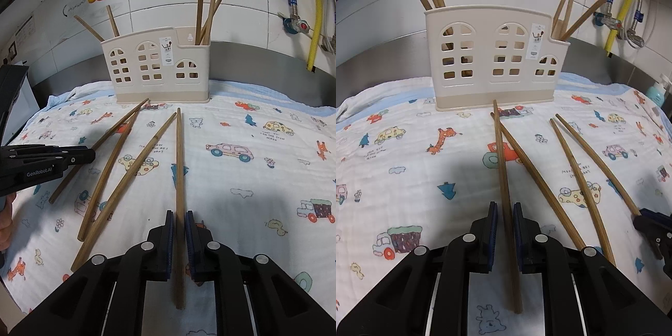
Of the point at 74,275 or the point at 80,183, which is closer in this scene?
the point at 74,275

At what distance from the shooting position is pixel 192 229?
0.094 m

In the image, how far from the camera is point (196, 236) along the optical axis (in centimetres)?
8.7

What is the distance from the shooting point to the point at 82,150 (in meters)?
0.171

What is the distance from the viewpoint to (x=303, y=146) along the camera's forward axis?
6.58 inches

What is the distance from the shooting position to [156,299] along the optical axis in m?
0.084

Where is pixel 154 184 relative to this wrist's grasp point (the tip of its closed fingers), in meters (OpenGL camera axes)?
(-0.022, 0.027, -0.025)

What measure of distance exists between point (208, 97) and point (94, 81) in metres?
0.350

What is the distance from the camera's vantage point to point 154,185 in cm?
15.2

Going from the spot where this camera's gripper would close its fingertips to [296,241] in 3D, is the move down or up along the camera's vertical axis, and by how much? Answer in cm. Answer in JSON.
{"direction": "down", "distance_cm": 1.9}

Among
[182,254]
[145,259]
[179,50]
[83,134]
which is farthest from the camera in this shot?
[83,134]

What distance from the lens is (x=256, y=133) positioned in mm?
193

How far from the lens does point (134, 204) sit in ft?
0.459

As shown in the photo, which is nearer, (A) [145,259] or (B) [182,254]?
(A) [145,259]

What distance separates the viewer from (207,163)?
165mm

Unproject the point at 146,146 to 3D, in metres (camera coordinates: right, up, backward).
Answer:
(-0.026, 0.026, -0.189)

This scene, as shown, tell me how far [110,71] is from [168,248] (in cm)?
31.7

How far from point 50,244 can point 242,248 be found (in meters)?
0.182

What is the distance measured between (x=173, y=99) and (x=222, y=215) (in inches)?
8.83

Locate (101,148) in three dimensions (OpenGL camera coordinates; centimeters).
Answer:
(-9.1, 2.8, -20.6)

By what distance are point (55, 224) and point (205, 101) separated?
293 mm

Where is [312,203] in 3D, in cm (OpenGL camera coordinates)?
(15.0, -3.5, -11.1)

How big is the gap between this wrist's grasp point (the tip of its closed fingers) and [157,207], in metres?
0.022

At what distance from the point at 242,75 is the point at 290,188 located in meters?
0.300

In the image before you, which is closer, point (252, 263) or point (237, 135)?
point (252, 263)

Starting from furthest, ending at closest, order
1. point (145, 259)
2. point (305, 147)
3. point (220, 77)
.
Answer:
point (220, 77)
point (305, 147)
point (145, 259)

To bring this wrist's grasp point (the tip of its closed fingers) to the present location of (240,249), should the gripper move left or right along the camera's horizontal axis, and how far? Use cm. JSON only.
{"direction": "right", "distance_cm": 4.6}
